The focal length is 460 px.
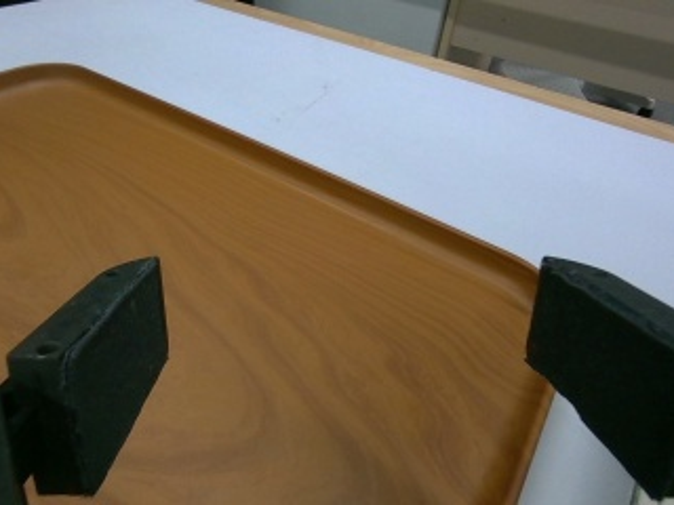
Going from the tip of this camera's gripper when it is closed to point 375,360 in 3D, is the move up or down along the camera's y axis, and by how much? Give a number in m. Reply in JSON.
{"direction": "down", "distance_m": 0.032}

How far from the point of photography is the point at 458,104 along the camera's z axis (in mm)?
359

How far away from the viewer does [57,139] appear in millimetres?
263

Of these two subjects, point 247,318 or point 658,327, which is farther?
point 247,318

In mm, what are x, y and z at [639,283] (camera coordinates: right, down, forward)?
(142, 14, 225)

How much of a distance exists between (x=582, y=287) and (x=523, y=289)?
121mm

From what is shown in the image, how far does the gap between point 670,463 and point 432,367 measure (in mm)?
103

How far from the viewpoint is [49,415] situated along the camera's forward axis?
0.202ft

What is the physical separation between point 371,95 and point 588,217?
0.587 ft

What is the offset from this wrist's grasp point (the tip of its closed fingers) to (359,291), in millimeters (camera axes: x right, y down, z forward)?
(8, 8, 84)

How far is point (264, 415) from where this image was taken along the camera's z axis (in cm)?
14.9

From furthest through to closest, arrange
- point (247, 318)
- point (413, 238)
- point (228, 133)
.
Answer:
point (228, 133) > point (413, 238) > point (247, 318)

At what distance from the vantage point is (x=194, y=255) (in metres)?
0.201

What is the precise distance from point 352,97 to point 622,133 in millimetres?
198

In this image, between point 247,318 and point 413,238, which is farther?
point 413,238

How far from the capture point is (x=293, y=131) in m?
0.303

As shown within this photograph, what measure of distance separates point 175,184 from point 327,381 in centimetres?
14.1

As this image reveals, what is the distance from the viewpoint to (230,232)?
21.6 centimetres

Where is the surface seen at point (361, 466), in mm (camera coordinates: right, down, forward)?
(7, 66, 142)

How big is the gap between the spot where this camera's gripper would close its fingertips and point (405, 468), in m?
0.069

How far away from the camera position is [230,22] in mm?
465

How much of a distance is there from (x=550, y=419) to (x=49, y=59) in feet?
1.378

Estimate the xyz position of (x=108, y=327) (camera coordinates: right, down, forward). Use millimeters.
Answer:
(-38, 12, 72)

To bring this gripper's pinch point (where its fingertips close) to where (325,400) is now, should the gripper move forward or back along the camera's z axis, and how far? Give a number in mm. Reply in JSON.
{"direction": "forward", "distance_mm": 44}

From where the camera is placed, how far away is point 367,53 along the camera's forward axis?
42.5 cm

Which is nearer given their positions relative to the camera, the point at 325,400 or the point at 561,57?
the point at 325,400

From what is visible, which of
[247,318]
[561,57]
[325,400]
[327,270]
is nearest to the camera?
[325,400]
